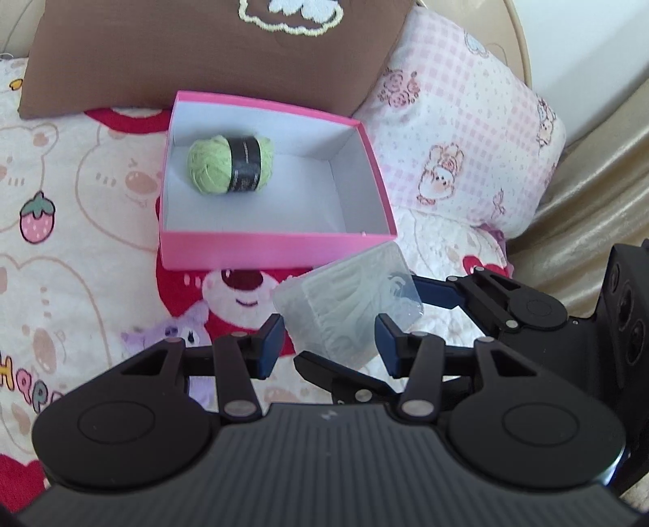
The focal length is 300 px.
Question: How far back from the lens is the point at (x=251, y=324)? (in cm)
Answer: It's 35.5 centimeters away.

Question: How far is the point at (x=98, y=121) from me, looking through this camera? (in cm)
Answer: Maybe 34.3 centimeters.

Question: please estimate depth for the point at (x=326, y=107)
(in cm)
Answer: Close to 47.8 centimeters.

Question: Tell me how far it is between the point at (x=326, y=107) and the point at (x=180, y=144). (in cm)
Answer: My estimate is 24.9 centimeters.

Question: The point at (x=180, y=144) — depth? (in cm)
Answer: The depth is 40.2 centimeters.

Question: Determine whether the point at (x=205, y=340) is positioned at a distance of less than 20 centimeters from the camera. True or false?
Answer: false

